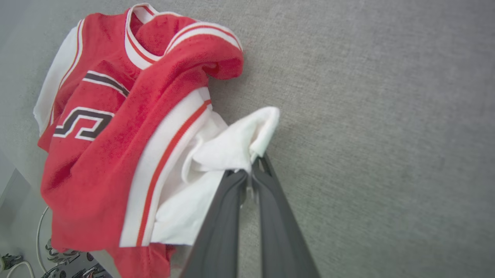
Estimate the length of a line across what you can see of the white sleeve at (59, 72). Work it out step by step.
Actual size ≈ 13.9 cm
Opposite edges: (38, 125), (82, 19)
Apparent size = √((82 − 38)² + (125 − 19)²) = 115 px
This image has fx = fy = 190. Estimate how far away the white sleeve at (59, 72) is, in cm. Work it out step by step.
Depth = focal length × actual size ÷ apparent size = 190 × 13.9 ÷ 115 = 23.0 cm
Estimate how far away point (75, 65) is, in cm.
21.1
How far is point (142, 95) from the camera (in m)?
0.114
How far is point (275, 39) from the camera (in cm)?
15.6
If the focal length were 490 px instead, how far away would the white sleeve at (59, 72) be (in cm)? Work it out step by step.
Depth = focal length × actual size ÷ apparent size = 490 × 13.9 ÷ 115 = 59.2 cm
